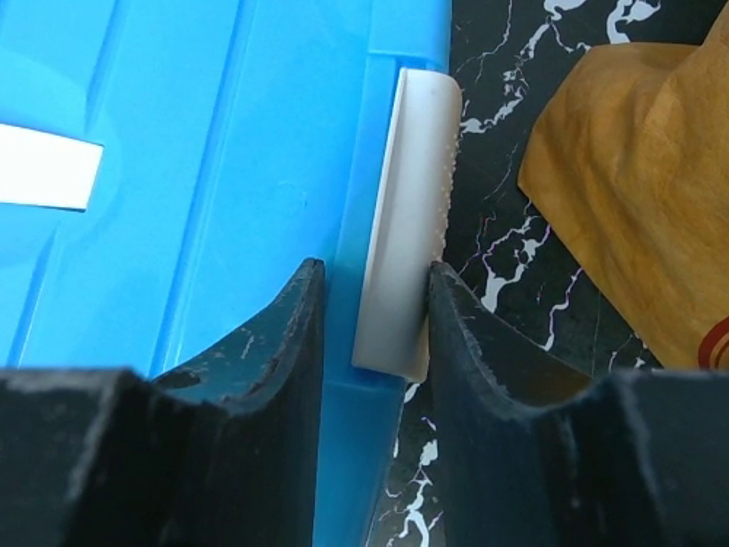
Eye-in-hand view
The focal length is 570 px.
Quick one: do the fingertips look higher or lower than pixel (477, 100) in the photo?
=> Lower.
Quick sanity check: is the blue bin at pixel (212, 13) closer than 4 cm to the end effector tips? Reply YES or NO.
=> NO.
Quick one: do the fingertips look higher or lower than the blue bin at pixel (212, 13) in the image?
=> Lower.
